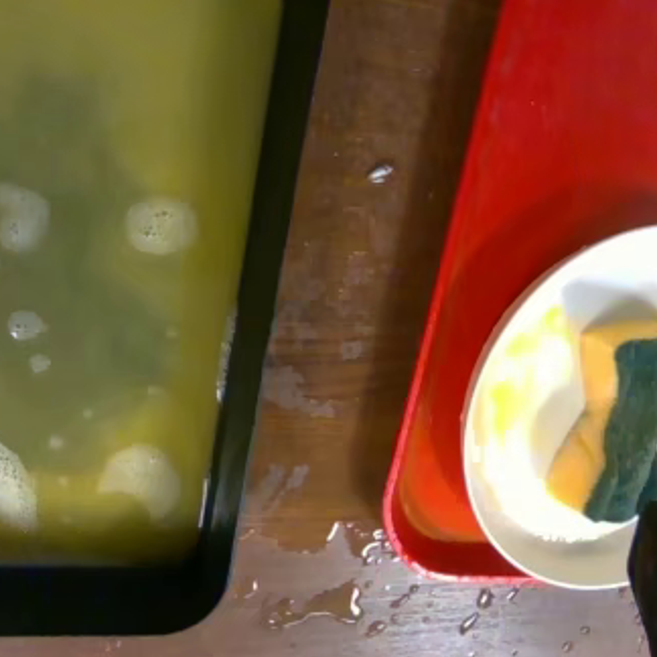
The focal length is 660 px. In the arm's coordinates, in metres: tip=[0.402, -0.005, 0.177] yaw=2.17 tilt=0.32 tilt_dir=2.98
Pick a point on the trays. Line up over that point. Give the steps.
Trays: pixel (428, 532)
Going straight down, the gripper lands at: (207, 293)
Error right in the picture: about 0.105 m
Error up in the picture: about -0.125 m
Picture right, in the arm's axes = (cos(yaw), sin(yaw)) = (cos(2.17), sin(2.17)) = (-0.564, 0.826)
Picture up, in the arm's axes = (-sin(yaw), cos(yaw)) = (-0.826, -0.564)
Move = error right * picture right + error up * picture up = 0.105 * (-0.564, 0.826) + (-0.125) * (-0.826, -0.564) = (0.044, 0.157) m
Target = tip + move = (0.402, -0.005) + (0.044, 0.157) = (0.446, 0.152) m
Length of the move = sqrt(0.044^2 + 0.157^2) = 0.163 m
Lined up before the move (within 0.02 m)? 0.163 >= 0.02, so no
